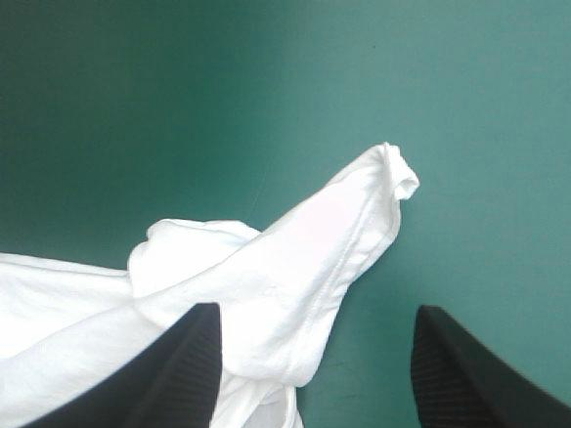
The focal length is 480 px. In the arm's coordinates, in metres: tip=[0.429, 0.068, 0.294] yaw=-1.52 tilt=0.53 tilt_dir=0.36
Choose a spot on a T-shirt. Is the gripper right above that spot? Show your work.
T-shirt: at (293, 264)
Going straight down, the gripper lands at: (367, 303)
Gap right in the picture ≈ -0.044 m
Gap up in the picture ≈ 0.024 m
Picture right, in the arm's axes = (cos(yaw), sin(yaw)) = (cos(-1.52), sin(-1.52)) = (0.051, -0.999)
Picture up, in the arm's axes = (-sin(yaw), cos(yaw)) = (0.999, 0.051)
Move = gap right * picture right + gap up * picture up = -0.044 * (0.051, -0.999) + 0.024 * (0.999, 0.051) = (0.022, 0.045) m
New position = tip + move = (0.429, 0.068) + (0.022, 0.045) = (0.451, 0.113) m
Length of the move = sqrt(0.022^2 + 0.045^2) = 0.050 m
Lined up (within 0.02 m)? 0.050 >= 0.02, so no
